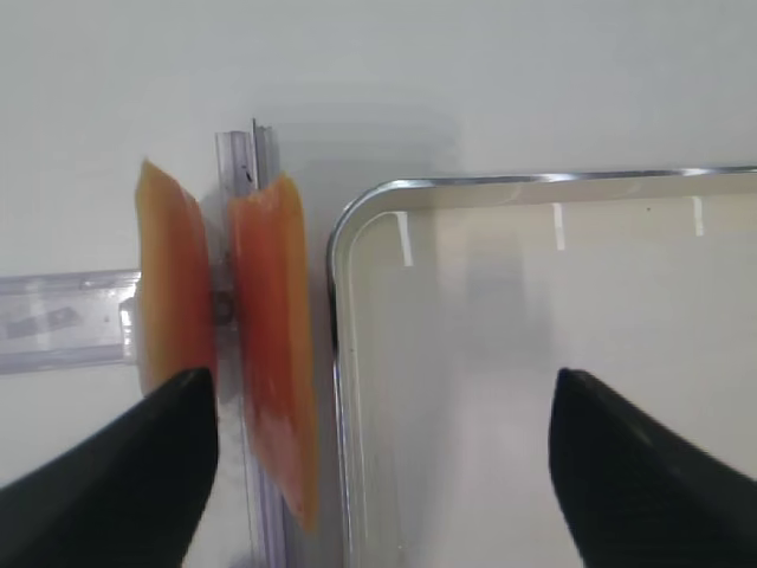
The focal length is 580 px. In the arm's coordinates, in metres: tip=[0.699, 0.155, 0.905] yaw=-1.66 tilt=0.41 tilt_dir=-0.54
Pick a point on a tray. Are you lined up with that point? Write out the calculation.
Tray: at (474, 286)
Where the gripper would land: (329, 328)
Gap right in the picture ~ 0.064 m
Gap up in the picture ~ 0.015 m
Picture right, in the arm's axes = (cos(yaw), sin(yaw)) = (cos(-1.66), sin(-1.66)) = (-0.089, -0.996)
Picture up, in the arm's axes = (-sin(yaw), cos(yaw)) = (0.996, -0.089)
Move = gap right * picture right + gap up * picture up = 0.064 * (-0.089, -0.996) + 0.015 * (0.996, -0.089) = (0.009, -0.065) m
Target = tip + move = (0.699, 0.155) + (0.009, -0.065) = (0.708, 0.090) m
Length of the move = sqrt(0.009**2 + (-0.065)**2) = 0.066 m
Lined up (within 0.02 m)? 0.066 >= 0.02, so no
